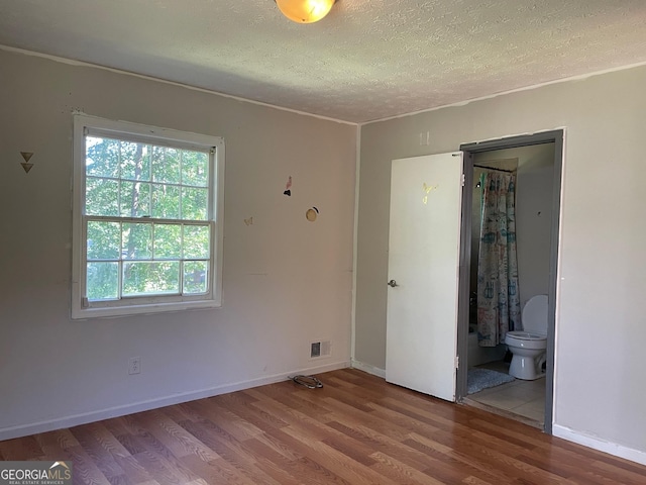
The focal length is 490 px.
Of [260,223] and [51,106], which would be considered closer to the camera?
[51,106]

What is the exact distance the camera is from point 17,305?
301 centimetres

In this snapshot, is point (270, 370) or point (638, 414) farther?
point (270, 370)

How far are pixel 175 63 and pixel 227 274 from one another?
161 cm

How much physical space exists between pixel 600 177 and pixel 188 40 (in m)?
2.63

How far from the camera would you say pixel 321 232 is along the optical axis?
178 inches

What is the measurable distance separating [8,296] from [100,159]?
104cm

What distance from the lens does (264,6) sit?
2268 mm

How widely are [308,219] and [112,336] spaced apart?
1.89m

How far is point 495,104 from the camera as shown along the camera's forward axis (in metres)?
3.66

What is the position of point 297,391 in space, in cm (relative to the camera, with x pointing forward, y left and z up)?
(404, 21, -124)

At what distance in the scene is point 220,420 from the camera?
133 inches

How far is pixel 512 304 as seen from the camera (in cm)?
505

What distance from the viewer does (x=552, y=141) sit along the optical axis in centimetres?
337

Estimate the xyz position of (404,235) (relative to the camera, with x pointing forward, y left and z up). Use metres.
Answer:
(4.23, -0.71, 0.06)

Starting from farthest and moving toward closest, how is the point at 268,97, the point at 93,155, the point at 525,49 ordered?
1. the point at 268,97
2. the point at 93,155
3. the point at 525,49

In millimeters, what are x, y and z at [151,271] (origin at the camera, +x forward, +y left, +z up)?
(3555, 1250, -210)

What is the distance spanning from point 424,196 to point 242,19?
2.18m

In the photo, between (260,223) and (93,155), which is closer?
(93,155)

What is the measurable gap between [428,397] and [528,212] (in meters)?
2.26

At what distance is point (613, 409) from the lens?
118 inches

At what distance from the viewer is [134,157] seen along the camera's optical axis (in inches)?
136

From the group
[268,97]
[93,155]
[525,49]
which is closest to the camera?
[525,49]
